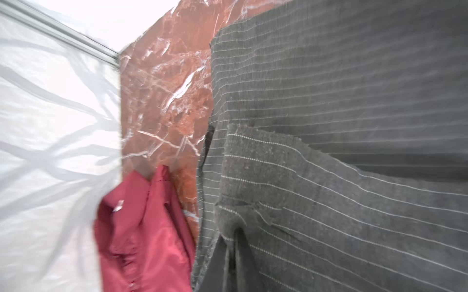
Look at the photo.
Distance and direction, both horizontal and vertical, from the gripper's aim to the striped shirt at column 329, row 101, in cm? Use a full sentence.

In the plane normal to the approach direction, the tool must move to align with the striped shirt at column 329, row 101 by 9cm right and 5cm up.

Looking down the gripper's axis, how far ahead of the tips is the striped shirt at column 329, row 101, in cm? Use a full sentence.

The gripper's remaining advance to be level with the striped shirt at column 329, row 101 is 10cm.

